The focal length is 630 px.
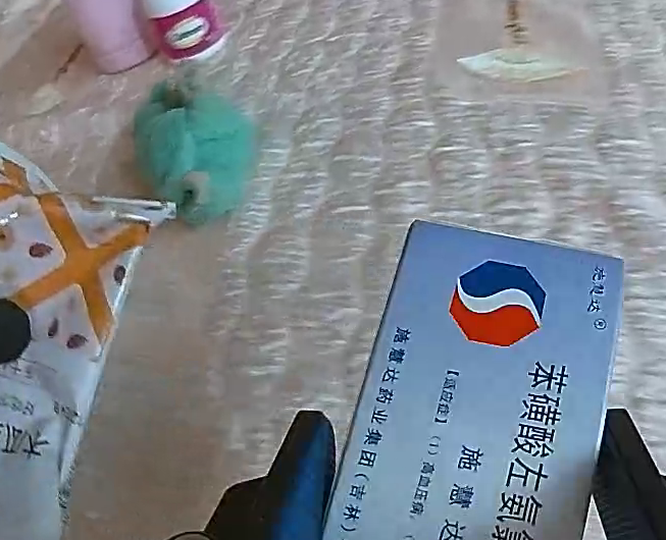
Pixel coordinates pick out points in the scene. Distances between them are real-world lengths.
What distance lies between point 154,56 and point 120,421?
31.9 centimetres

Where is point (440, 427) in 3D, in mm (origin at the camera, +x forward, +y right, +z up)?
(106, 18, -27)

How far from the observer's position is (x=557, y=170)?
283 mm

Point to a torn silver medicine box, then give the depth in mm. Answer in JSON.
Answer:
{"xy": [456, 515], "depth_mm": 98}

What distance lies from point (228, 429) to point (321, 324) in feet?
0.193

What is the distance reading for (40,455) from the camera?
17.6 cm

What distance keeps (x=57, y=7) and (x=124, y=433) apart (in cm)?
58.3

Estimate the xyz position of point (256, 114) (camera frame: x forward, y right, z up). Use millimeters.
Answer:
(376, -49, 94)

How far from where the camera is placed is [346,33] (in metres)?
0.411

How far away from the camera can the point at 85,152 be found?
16.08 inches

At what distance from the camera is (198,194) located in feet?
0.952

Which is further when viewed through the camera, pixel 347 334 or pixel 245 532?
pixel 347 334

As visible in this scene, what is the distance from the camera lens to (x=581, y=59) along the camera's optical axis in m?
0.332

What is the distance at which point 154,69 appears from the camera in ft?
1.501

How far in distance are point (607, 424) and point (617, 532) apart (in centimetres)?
2.0

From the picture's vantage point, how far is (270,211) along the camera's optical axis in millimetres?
318

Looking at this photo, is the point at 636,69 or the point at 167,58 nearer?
the point at 636,69

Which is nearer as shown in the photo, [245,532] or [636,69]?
[245,532]
